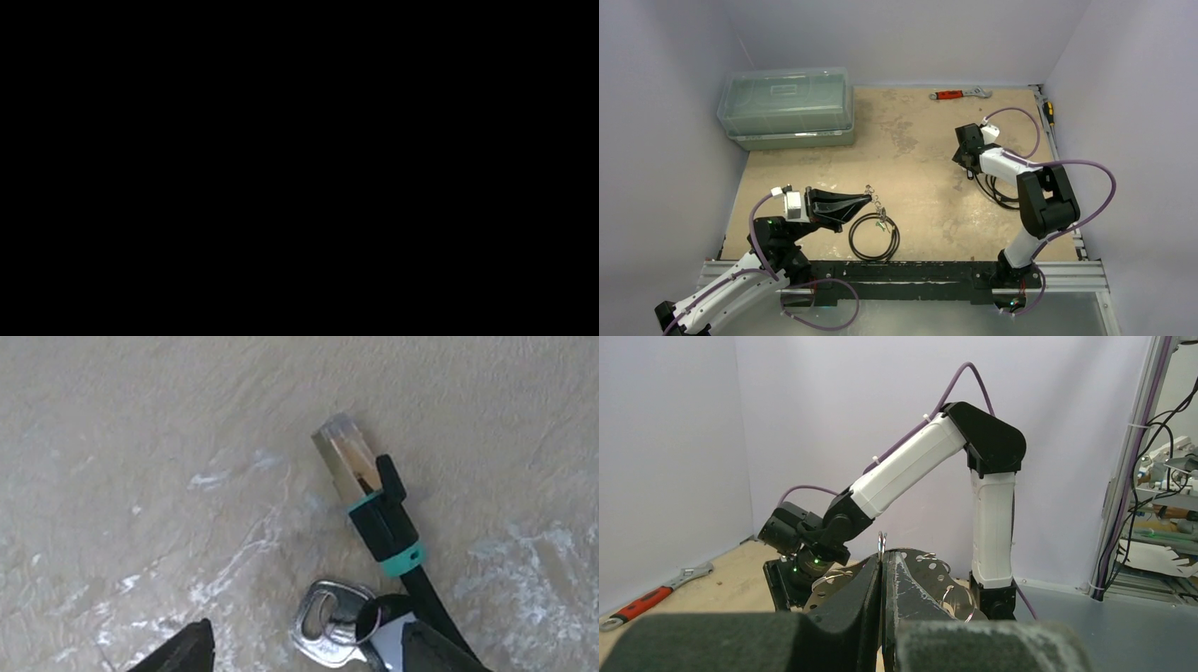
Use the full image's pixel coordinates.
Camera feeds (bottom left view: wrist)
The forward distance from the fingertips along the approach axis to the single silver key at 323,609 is 0.8 in.
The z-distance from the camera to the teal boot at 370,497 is 6.3 in.
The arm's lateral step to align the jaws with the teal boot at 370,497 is 0.6 in to the right.
